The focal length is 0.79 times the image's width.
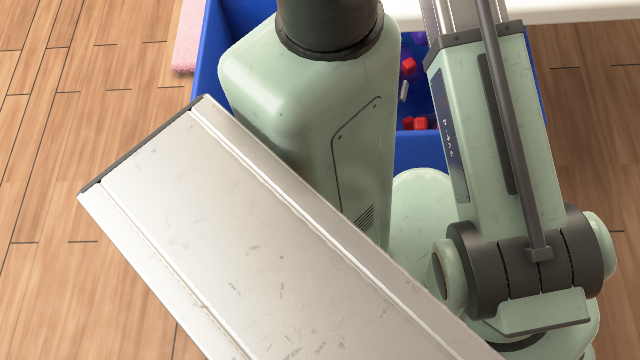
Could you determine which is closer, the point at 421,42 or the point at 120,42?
the point at 421,42

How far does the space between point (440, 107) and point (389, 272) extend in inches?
14.40

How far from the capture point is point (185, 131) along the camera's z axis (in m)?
0.332

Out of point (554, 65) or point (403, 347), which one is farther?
point (554, 65)

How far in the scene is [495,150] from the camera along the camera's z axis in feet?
1.783

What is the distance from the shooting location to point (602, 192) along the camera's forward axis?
153.9 cm

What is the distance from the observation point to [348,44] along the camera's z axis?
0.995 feet

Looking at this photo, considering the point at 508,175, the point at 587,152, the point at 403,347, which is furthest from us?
the point at 587,152

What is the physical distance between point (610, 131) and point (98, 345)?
1698 mm

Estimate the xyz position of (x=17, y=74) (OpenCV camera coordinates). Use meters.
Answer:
(-1.180, -0.411, 1.992)

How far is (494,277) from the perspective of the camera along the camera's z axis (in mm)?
525

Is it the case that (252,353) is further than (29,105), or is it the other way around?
(29,105)

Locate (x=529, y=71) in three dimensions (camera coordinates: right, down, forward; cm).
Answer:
(22.5, -11.7, 54.9)

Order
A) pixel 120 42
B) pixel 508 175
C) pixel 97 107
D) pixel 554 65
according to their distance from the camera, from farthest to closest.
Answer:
pixel 120 42, pixel 97 107, pixel 554 65, pixel 508 175

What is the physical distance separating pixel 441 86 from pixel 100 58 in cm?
176.2

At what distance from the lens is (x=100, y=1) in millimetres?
2132

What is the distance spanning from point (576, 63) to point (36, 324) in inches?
76.15

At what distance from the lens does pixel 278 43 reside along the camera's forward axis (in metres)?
0.317

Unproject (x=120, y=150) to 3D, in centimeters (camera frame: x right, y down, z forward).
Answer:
(-69.6, -10.3, 178.2)

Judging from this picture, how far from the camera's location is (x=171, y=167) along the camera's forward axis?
1.053ft

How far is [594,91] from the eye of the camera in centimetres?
170.0

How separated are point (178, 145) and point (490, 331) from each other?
464 mm

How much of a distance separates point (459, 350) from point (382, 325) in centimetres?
4.0
